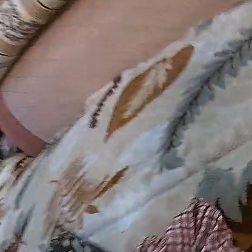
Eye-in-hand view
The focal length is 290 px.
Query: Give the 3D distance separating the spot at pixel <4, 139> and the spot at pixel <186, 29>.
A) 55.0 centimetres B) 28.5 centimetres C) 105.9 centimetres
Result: A)
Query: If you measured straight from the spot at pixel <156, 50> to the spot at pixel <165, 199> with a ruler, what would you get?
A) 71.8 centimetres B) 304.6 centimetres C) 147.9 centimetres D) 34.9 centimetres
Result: D)
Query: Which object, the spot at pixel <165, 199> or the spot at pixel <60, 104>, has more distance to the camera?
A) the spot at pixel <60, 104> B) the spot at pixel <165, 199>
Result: A)
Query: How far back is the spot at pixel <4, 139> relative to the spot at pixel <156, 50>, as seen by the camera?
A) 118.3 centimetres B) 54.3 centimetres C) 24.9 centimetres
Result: C)
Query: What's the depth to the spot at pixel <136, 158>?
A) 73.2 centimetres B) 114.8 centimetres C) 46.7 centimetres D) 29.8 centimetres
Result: D)
